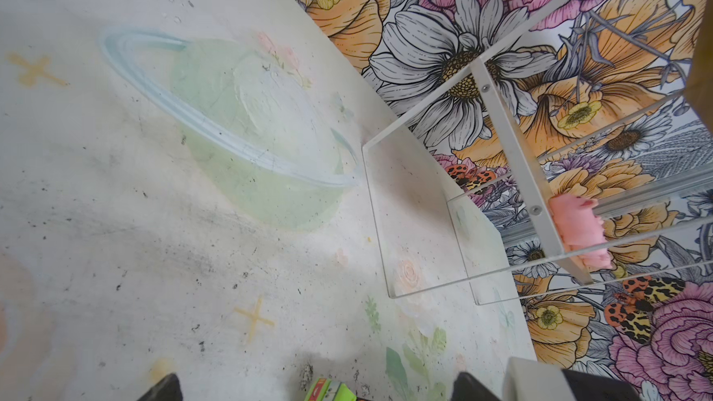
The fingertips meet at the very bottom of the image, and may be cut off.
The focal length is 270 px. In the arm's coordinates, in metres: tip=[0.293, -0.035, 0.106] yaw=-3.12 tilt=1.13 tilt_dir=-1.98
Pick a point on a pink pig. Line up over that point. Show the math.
Pink pig: at (579, 226)
Going straight down, the gripper lands at: (204, 395)
Error right in the picture ≈ 0.224 m
Error up in the picture ≈ 0.112 m
Picture right, in the arm's axes = (cos(yaw), sin(yaw)) = (cos(-3.12), sin(-3.12)) = (-1.000, -0.022)
Picture up, in the arm's axes = (-sin(yaw), cos(yaw)) = (0.022, -1.000)
Move = error right × picture right + error up × picture up = 0.224 × (-1.000, -0.022) + 0.112 × (0.022, -1.000) = (-0.222, -0.117) m
Goal = tip + move = (0.293, -0.035) + (-0.222, -0.117) = (0.071, -0.152) m
Distance to move = √((-0.222)² + (-0.117)²) = 0.251 m
Lined up already (within 0.02 m)? 0.251 ≥ 0.02, so no
